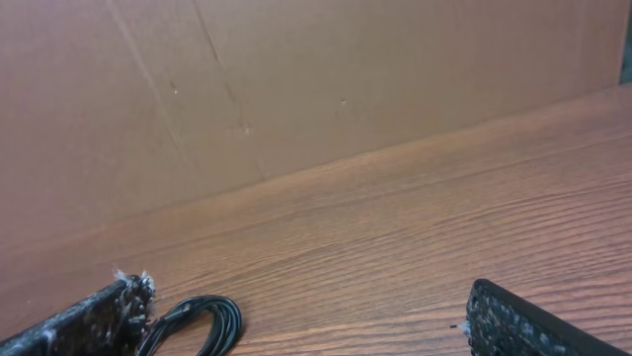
Q: Straight-line distance, the brown cardboard wall at <296, 89> to the spot at <258, 44> (inches)? Format: JSON
A: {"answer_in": 4.0}
Q: Can you tell how far the brown cardboard wall at <296, 89> is from the camera (inches)? Format: JSON
A: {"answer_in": 23.0}
Q: How far back from the lens is the spot at <77, 313> (inches)? Format: JSON
A: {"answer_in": 2.7}
Q: What is the depth value of the spot at <503, 63> (inches)? Format: JSON
A: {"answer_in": 21.7}
Q: From the camera's point of view, how much farther is the spot at <412, 75> than the spot at <577, 242> (inches)? Format: JSON
A: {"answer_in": 10.5}
Q: What is the depth value of the spot at <529, 286> (inches)? Format: JSON
A: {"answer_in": 10.9}
Q: quick check: the spot at <212, 255> or the spot at <258, 44> closer to cam? Format: JSON
A: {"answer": "spot at <212, 255>"}
